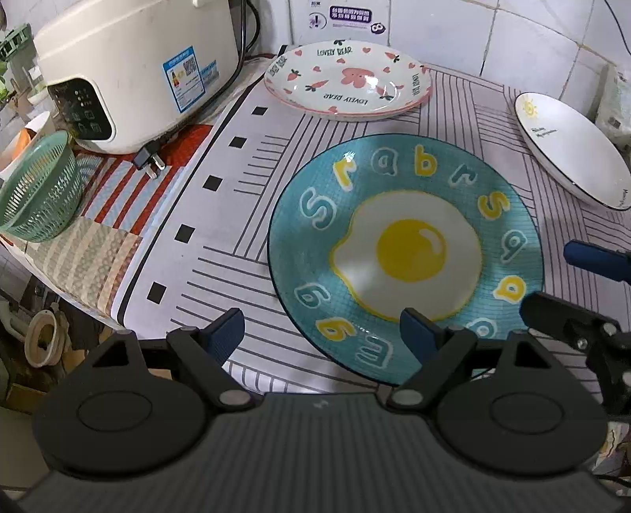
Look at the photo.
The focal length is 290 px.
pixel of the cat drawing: not visible
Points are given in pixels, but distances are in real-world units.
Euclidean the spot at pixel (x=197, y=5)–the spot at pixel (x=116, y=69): 4.2 inches
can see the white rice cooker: yes
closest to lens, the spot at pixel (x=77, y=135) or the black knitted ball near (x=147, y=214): no black knitted ball in this image
